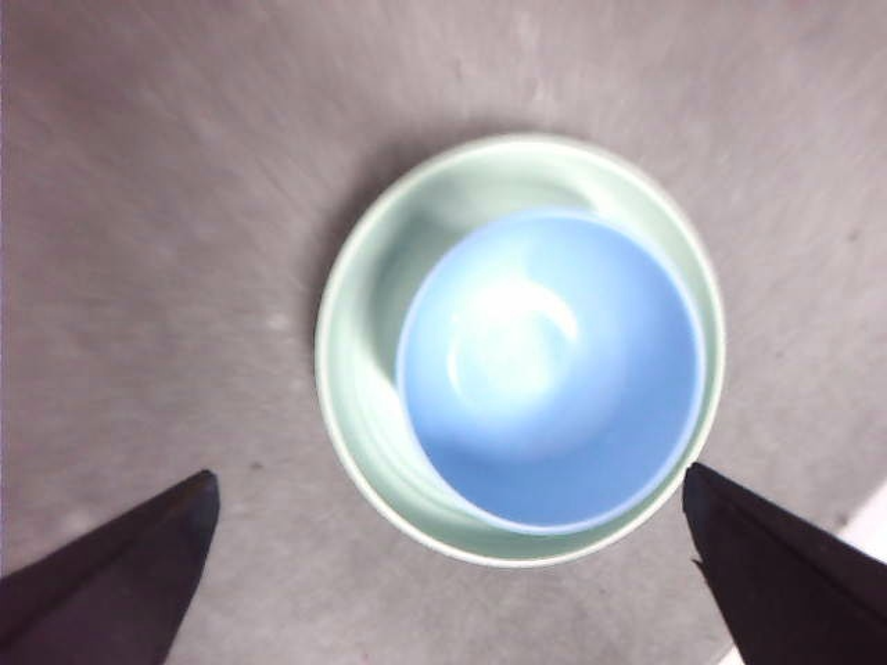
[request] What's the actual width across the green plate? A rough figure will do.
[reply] approximately 8 inches
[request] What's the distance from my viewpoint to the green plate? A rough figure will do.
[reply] approximately 12 inches
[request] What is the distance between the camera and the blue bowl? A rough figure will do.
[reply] approximately 13 inches
